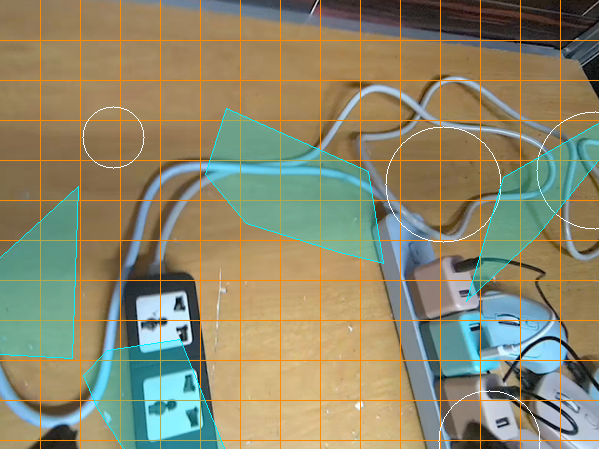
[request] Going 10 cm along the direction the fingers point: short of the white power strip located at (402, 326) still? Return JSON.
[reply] {"result": true}
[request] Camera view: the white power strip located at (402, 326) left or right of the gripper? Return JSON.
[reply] {"result": "right"}
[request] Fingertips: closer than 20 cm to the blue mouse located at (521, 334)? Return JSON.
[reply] {"result": false}
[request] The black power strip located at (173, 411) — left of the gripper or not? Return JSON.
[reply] {"result": true}
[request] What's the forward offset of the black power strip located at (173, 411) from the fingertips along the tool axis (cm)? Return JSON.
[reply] {"result_cm": 10.5}
